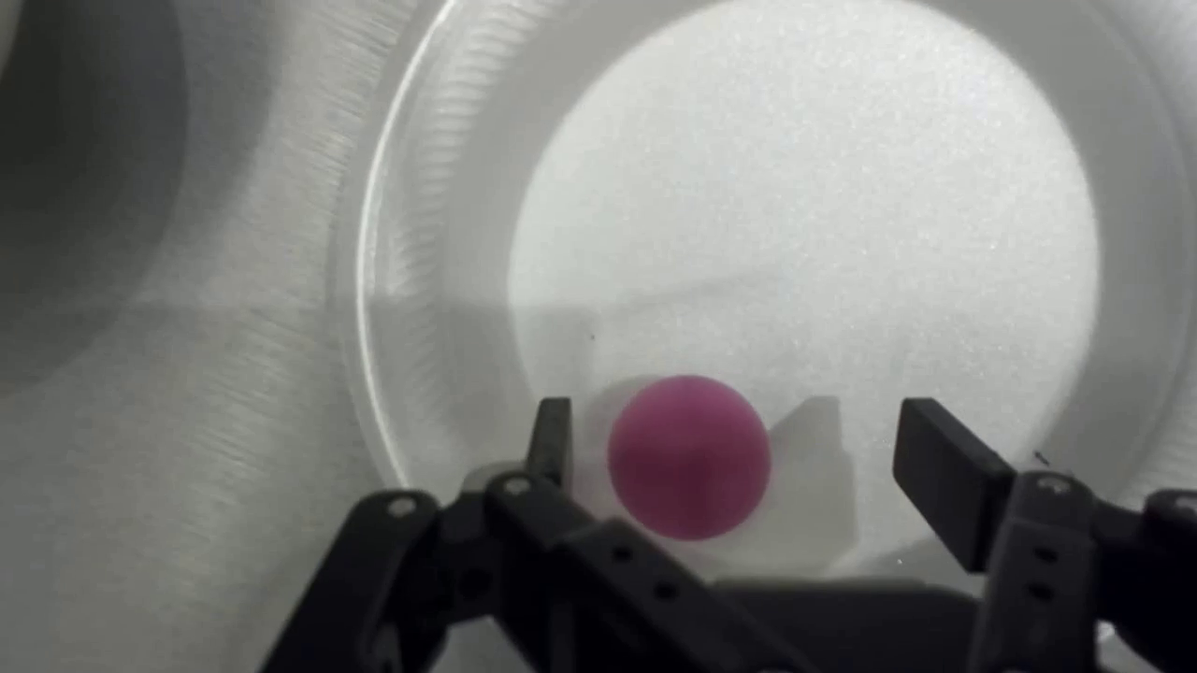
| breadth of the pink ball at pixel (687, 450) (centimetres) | 3.9 |
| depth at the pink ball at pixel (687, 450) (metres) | 0.162 |
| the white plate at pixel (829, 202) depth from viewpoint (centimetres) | 18.3 |
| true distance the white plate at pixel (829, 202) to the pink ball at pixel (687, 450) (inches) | 3.1 |
